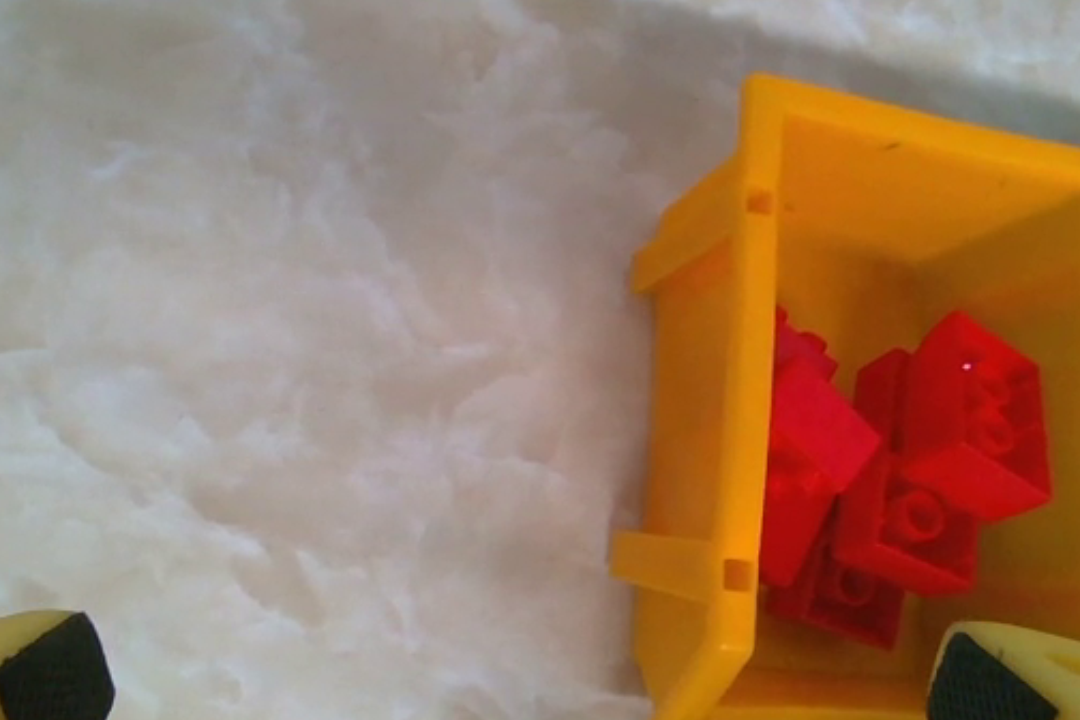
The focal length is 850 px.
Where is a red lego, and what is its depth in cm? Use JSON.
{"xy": [973, 442], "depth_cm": 21.8}
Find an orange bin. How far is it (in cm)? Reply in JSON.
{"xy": [873, 217], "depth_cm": 27.0}
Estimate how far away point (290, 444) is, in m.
0.246
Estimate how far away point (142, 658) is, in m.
0.227
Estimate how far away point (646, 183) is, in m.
0.288
